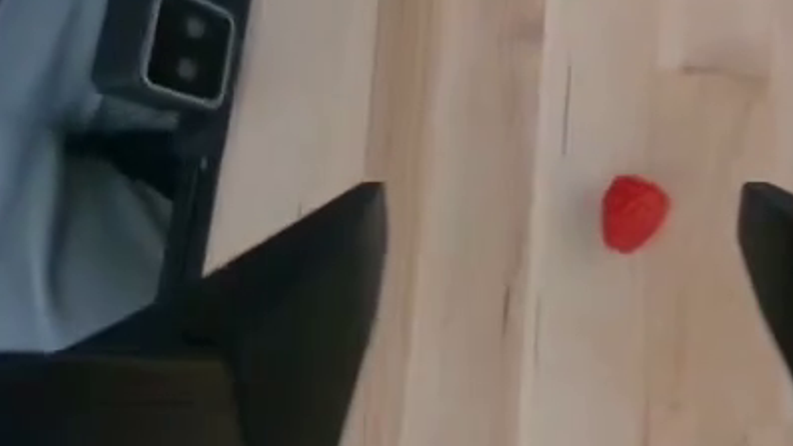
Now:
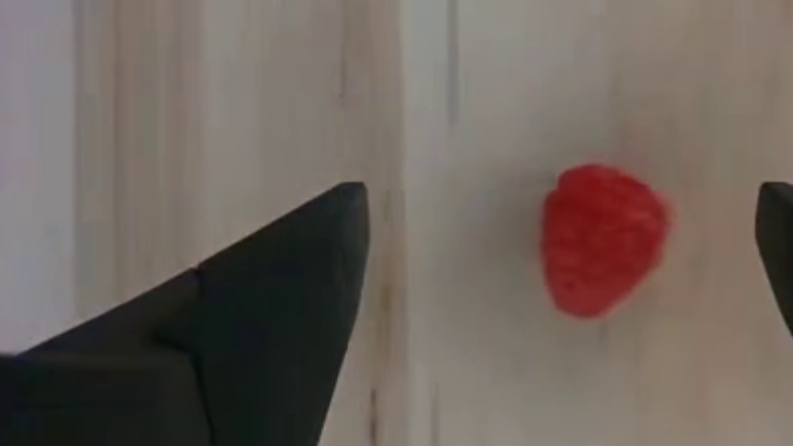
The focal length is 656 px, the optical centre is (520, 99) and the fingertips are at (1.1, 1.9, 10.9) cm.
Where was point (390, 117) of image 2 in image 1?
[530, 146]
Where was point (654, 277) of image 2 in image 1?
[658, 235]
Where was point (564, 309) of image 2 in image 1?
[610, 249]
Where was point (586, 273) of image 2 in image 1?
[623, 227]
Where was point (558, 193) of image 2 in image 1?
[612, 187]
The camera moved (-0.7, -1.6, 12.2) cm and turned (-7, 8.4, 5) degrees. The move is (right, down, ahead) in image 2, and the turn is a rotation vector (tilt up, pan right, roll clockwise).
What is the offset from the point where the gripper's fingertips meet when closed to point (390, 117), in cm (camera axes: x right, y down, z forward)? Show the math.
In image 1: (530, 146)
Lens distortion: small
With the camera's turn undone = (530, 146) rotated by (7, -8.4, -5) degrees = (434, 69)
Parallax in y = 69 - 117 = -48 px
Pixels from centre = 69 - 99 = -30 px
Depth = (focal length * move down - pixels from centre * move ahead) / parallax = (656 * (-1.6) - (-30) * 12.2) / (-48) = (-1049.6 - (-366)) / (-48) = -683.6 / (-48) = 14.2 cm
Right of the camera = (x - centre x) * depth / focal length = (390 - 520) * 14.2 / 656 = -2.8 cm
Down from the camera = (y - centre y) * depth / focal length = (117 - 99) * 14.2 / 656 = 0.4 cm
From the fingertips = (right, down, depth) - fingertips = (-2.8, 0.4, 14.2) - (1.1, 1.9, 10.9) = (-3.9, -1.5, 3.3) cm
Would closing now pinch that exact spot? no
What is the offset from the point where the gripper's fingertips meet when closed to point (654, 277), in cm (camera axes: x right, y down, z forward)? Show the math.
In image 1: (658, 235)
Lens distortion: small
With the camera's turn undone = (658, 235) rotated by (7, -8.4, -5) degrees = (566, 143)
Parallax in y = 143 - 277 = -134 px
Pixels from centre = 143 - 99 = 44 px
Depth = (focal length * move down - pixels from centre * move ahead) / parallax = (656 * (-1.6) - 44 * 12.2) / (-134) = (-1049.6 - 536.8) / (-134) = -1586.4 / (-134) = 11.8 cm
Right of the camera = (x - centre x) * depth / focal length = (654 - 520) * 11.8 / 656 = 2.4 cm
Down from the camera = (y - centre y) * depth / focal length = (277 - 99) * 11.8 / 656 = 3.2 cm
From the fingertips = (right, down, depth) - fingertips = (2.4, 3.2, 11.8) - (1.1, 1.9, 10.9) = (1.3, 1.3, 0.9) cm
Would closing now pinch that exact spot? maybe
